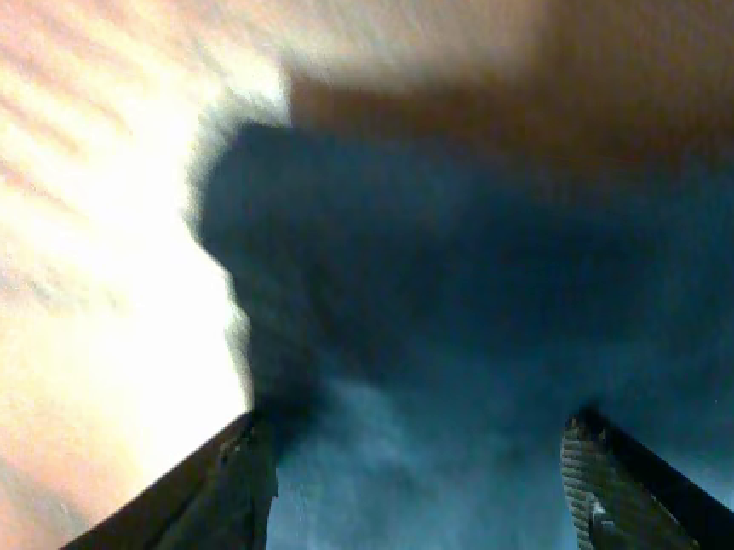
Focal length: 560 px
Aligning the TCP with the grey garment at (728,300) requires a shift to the right.
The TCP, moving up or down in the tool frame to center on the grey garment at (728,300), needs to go 2.7 centimetres up.
